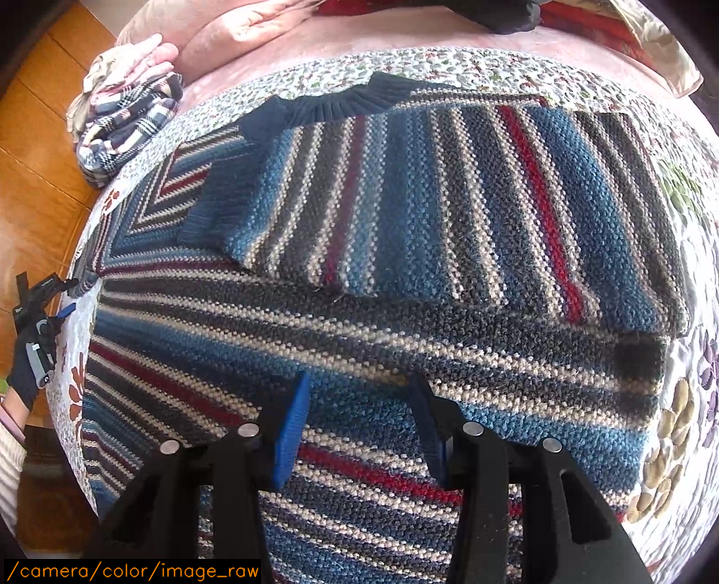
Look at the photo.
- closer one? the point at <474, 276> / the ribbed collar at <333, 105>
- the point at <474, 276>
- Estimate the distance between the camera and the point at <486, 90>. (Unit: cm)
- 17.4cm
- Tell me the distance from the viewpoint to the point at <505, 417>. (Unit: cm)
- 10.3cm
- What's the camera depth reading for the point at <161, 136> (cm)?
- 36.8cm
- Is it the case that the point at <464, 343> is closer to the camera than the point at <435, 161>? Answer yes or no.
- yes
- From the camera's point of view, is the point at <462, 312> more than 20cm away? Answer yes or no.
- no
